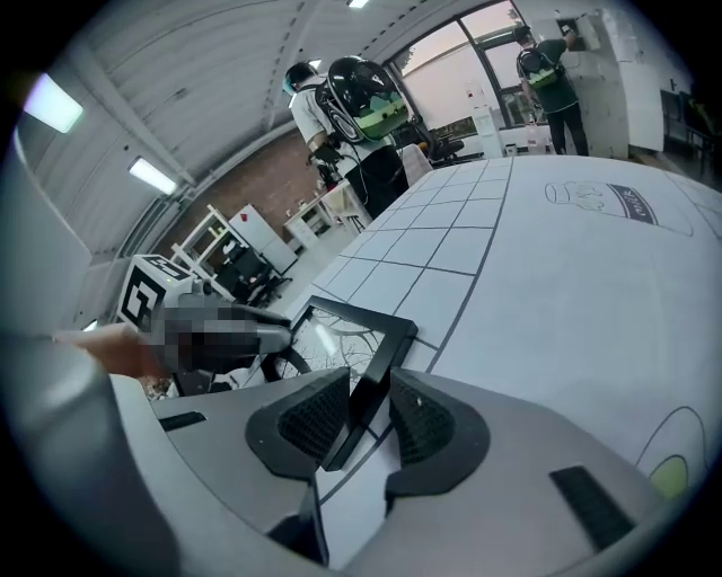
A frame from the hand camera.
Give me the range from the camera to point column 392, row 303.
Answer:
0.6 ft
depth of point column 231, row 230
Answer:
8.6 ft
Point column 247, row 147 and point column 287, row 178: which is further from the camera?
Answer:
point column 287, row 178
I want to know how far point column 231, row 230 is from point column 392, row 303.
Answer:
12.2 ft
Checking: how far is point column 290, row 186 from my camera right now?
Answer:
11.9 ft
